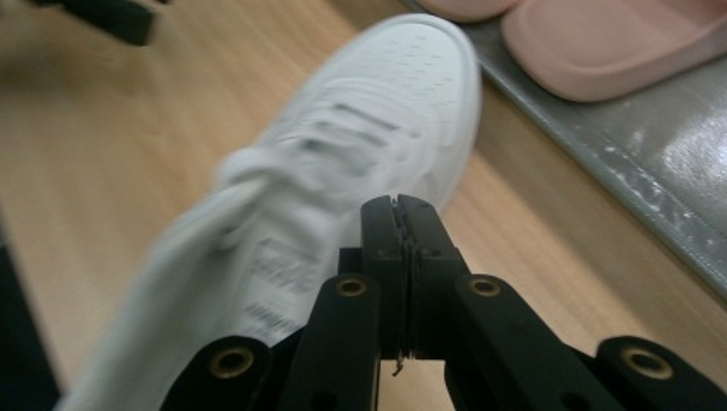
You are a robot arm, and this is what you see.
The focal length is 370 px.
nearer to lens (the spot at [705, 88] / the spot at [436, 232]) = the spot at [436, 232]
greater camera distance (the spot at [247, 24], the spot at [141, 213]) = the spot at [247, 24]
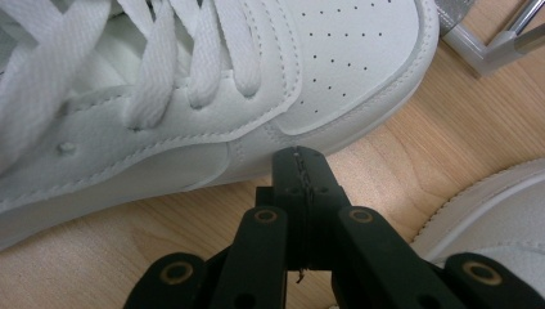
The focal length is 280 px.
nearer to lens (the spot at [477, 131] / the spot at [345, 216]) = the spot at [345, 216]
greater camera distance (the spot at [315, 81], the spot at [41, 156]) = the spot at [315, 81]
